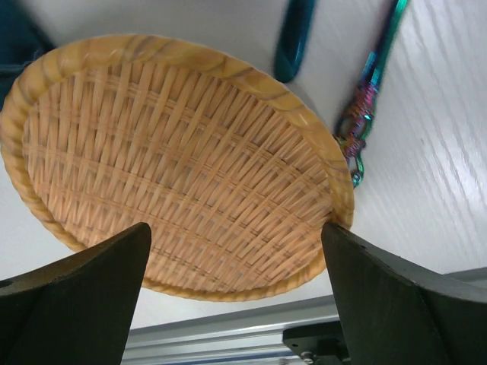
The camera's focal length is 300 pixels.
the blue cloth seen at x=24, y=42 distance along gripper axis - 49 millimeters
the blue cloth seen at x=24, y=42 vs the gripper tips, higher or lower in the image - Higher
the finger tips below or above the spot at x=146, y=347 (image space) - Above
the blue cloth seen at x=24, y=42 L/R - Left
